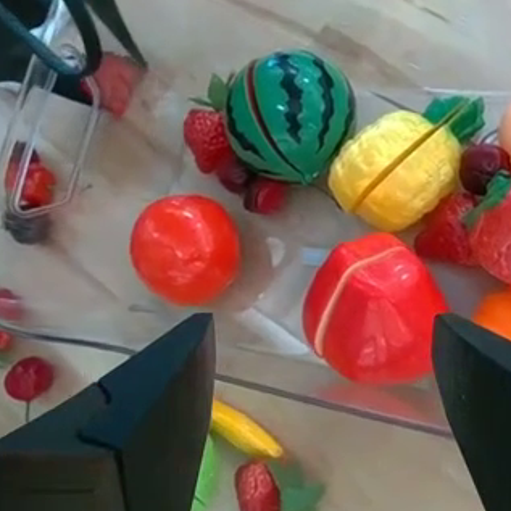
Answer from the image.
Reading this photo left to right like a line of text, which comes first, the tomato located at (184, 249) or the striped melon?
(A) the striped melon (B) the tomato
B

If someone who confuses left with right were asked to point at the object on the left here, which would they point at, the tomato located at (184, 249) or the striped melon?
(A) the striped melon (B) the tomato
A

